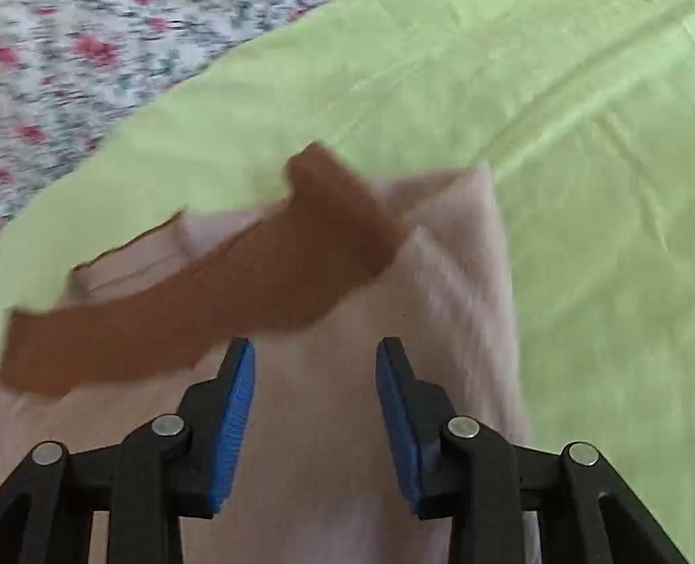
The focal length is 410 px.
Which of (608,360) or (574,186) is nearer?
(608,360)

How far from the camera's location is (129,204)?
0.321 meters

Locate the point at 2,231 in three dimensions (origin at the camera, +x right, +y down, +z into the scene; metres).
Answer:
(-0.536, -0.065, 0.475)

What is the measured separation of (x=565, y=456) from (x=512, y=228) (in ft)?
0.371

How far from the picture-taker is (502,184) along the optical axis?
17.7 centimetres

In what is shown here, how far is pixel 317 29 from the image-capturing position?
265 mm

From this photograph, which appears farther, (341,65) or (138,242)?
(138,242)

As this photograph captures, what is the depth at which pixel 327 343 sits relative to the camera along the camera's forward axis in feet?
0.560

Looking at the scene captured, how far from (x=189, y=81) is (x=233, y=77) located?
0.183 feet

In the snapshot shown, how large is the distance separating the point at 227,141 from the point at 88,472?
26.8cm

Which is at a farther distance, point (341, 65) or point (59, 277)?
point (59, 277)

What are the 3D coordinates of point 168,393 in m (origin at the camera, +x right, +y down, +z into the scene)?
(-0.092, 0.060, 0.196)

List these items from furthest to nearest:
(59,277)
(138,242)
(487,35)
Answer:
(59,277)
(138,242)
(487,35)

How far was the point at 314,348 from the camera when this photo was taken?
17.3 cm

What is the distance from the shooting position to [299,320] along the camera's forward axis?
18.5 cm

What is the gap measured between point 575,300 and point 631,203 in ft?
0.160

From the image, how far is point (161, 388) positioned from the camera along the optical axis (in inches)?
7.84

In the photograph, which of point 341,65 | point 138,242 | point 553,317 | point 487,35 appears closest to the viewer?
point 553,317

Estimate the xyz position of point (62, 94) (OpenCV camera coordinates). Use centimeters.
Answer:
(-29.8, -19.3, 32.5)

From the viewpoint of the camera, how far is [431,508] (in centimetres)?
7.0

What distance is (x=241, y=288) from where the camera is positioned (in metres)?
0.216

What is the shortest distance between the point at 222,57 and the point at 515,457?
1.162ft

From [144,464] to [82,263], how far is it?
322mm
